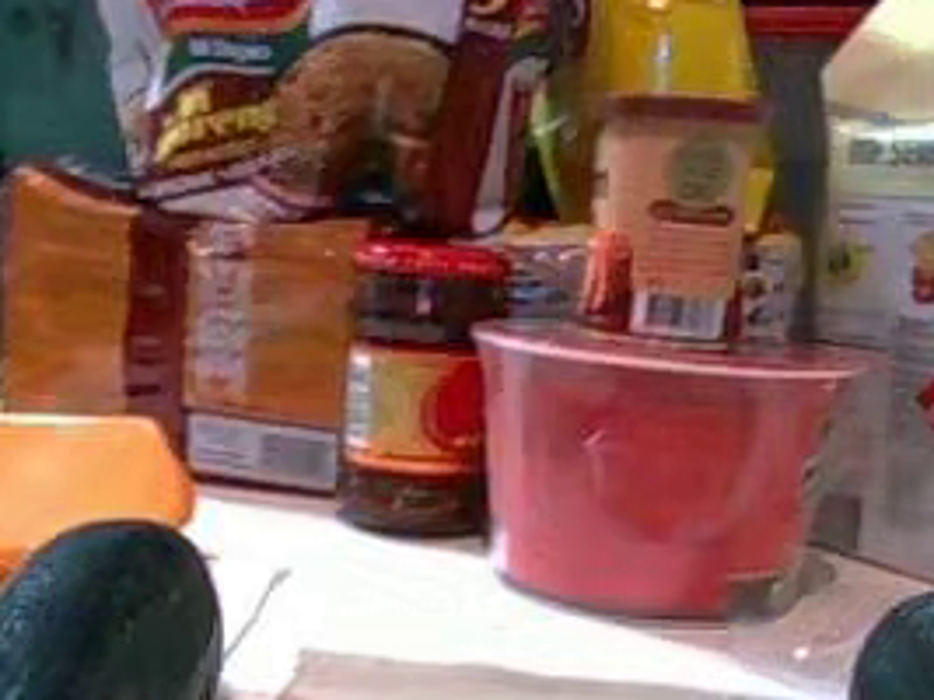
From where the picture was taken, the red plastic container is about 44 cm away.
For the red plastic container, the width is 10 cm.
